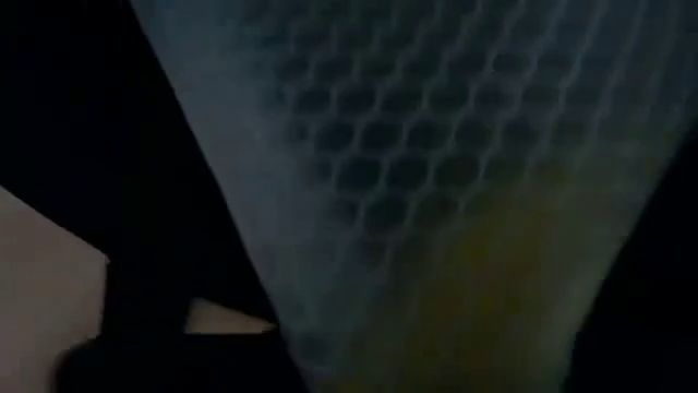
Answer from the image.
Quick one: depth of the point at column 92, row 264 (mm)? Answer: about 100mm
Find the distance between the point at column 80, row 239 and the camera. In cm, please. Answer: about 10.0cm
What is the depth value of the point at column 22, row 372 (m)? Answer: about 0.092m
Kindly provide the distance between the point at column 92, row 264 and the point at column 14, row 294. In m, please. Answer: about 0.019m
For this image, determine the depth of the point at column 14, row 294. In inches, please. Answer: about 3.7in
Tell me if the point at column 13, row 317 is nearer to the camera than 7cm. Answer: nope
